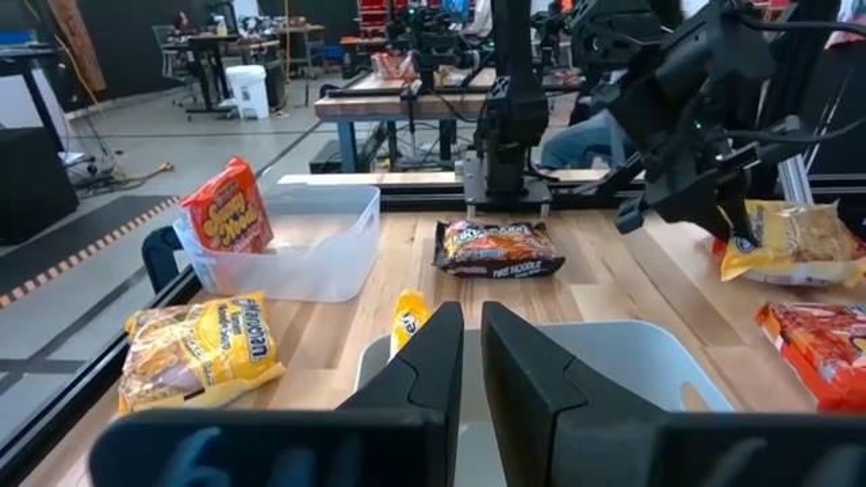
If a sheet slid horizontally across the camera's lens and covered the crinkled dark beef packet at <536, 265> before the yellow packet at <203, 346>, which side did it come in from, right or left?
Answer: right
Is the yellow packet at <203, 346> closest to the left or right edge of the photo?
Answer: left
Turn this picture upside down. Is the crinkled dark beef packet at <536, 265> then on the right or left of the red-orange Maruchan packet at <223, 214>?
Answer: left
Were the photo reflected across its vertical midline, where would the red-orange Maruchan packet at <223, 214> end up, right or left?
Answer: right
